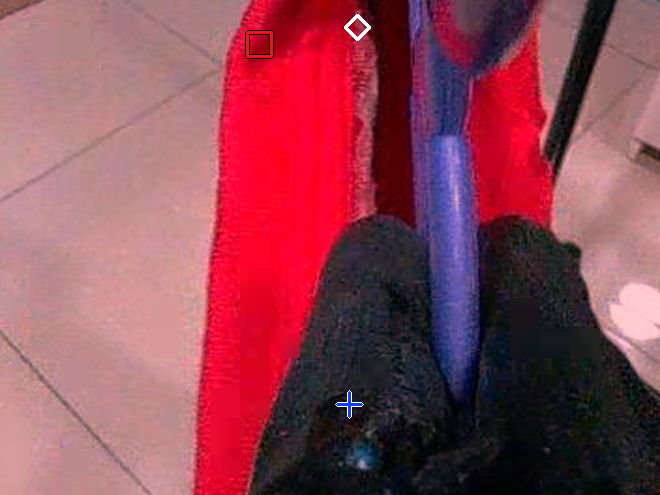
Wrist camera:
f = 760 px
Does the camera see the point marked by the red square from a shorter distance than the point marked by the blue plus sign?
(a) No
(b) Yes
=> a
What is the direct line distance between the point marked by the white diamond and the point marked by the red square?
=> 19 mm
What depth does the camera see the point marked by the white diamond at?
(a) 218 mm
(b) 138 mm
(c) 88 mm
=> b
